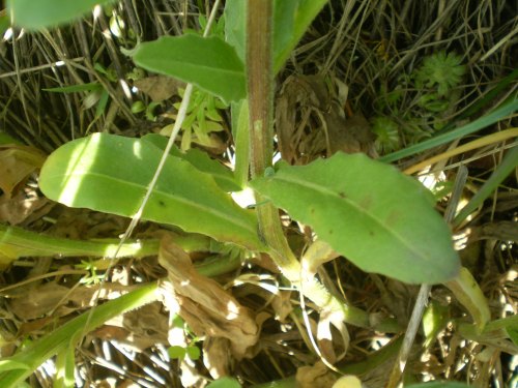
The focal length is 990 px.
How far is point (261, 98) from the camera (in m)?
0.329
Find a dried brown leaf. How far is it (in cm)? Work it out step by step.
Position in the image: (206, 302)
Edges: (160, 249), (251, 350)
Size in pixels = sqrt((251 - 160)**2 + (350 - 249)**2) = 136 px
Real size ~ 6.0 cm
Depth = focal length * real size / size in pixels = 990 * 6.0 / 136 = 43.7 cm
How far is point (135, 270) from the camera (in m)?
0.470
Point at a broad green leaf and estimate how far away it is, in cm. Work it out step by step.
Position in the image: (128, 183)
Edges: (48, 158), (255, 222)
Size in pixels = sqrt((255 - 48)**2 + (222 - 158)**2) = 217 px
Real size ~ 8.2 cm
Depth = focal length * real size / size in pixels = 990 * 8.2 / 217 = 37.4 cm
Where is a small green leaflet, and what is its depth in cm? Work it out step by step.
Position in the image: (367, 215)
Edges: (278, 170), (458, 263)
Size in pixels = sqrt((458 - 278)**2 + (263 - 170)**2) = 203 px
Real size ~ 6.3 cm
Depth = focal length * real size / size in pixels = 990 * 6.3 / 203 = 30.7 cm
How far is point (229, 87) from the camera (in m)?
0.322
